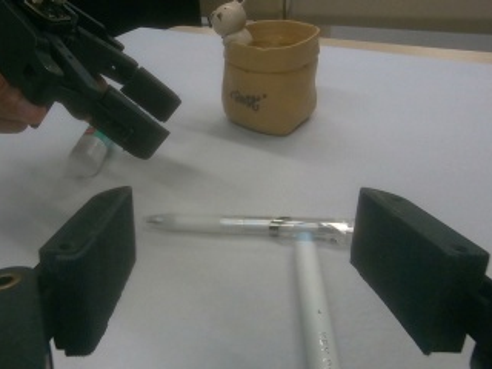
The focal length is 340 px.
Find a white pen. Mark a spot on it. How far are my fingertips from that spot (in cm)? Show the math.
Where the fingertips would meet: pixel (239, 204), depth ≈ 11.2 cm
White pen: pixel (312, 295), depth ≈ 16.1 cm
Forward = object depth − fingertip depth = 16.1 − 11.2 = 4.9 cm
Right of the fingertips ≈ 3.9 cm
Down from the fingertips ≈ 4.7 cm
Distance = √(forward² + right² + down²) = √(4.9² + 3.9² + 4.7²) = 7.8 cm
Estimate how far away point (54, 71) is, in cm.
16.4
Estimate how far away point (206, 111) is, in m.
0.349
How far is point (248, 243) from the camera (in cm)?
20.5
